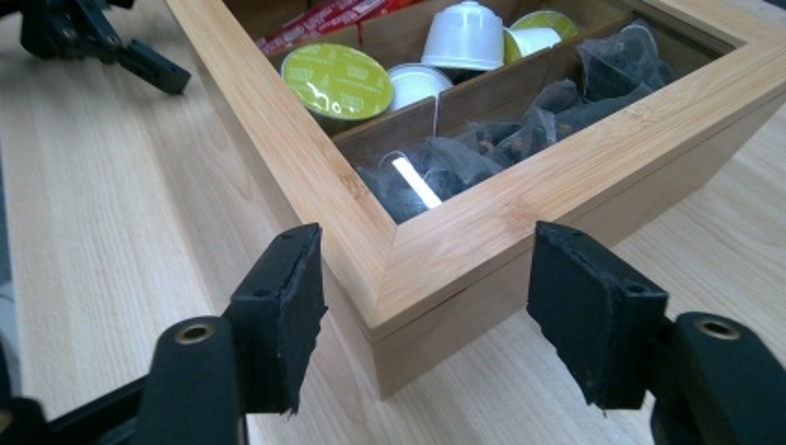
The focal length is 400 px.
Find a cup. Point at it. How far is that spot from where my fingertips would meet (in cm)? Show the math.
Where the fingertips would meet: pixel (424, 245), depth ≈ 11.2 cm
Cup: pixel (466, 43), depth ≈ 20.9 cm
Forward = object depth - fingertip depth = 20.9 - 11.2 = 9.7 cm
Right of the fingertips ≈ 3.0 cm
Down from the fingertips ≈ -10.0 cm
Distance = √(forward² + right² + down²) = √(9.7² + 3.0² + (-10.0)²) = 14.3 cm
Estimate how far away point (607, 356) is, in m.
0.072
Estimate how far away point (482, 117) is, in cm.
19.7
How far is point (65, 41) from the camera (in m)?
0.248
